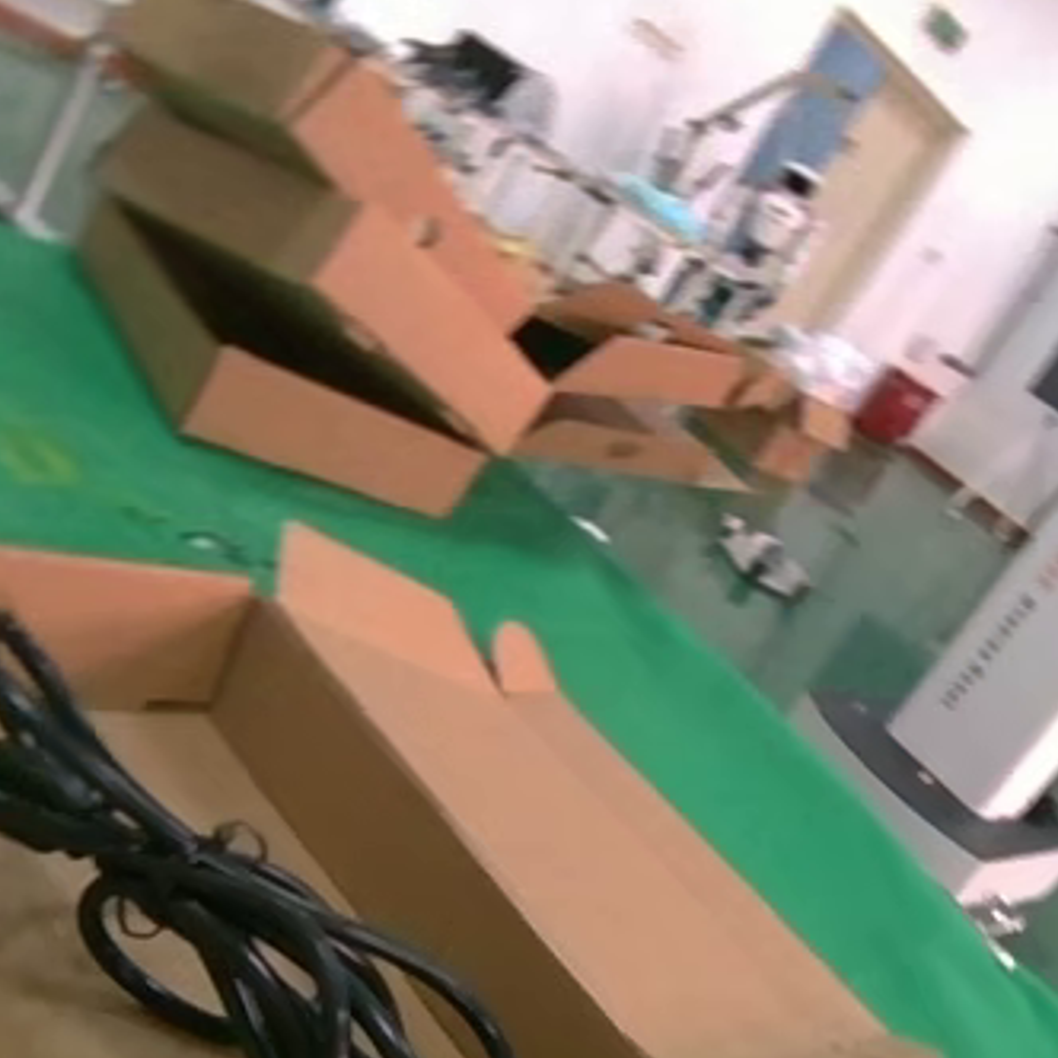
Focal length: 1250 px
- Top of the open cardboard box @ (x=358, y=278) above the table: 15.3 centimeters
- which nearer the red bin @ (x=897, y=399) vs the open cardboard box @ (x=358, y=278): the open cardboard box
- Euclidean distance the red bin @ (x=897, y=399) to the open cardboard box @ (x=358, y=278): 685.2 centimeters
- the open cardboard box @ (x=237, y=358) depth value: 64.9 centimeters
